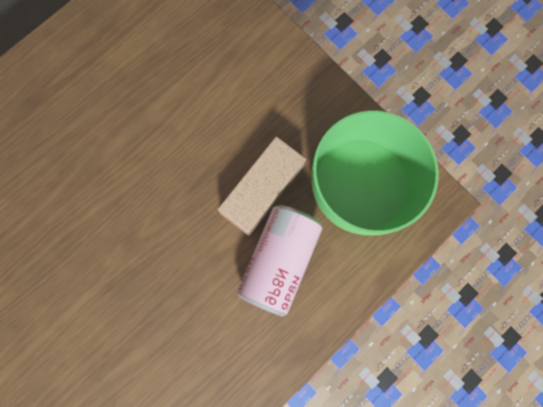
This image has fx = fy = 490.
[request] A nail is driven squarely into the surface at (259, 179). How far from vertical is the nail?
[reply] 0°.
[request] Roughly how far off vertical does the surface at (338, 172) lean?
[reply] 90°.
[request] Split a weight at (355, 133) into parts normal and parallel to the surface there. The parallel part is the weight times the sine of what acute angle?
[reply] 80°.
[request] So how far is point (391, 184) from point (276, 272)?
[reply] 20.6 centimetres.
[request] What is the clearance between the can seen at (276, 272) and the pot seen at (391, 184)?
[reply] 1.2 centimetres.
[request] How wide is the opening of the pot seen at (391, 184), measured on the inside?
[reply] 14.2 centimetres.
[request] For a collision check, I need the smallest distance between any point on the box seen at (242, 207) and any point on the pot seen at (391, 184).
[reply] 1.0 centimetres.
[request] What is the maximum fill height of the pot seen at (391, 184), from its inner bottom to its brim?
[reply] 7.9 centimetres.
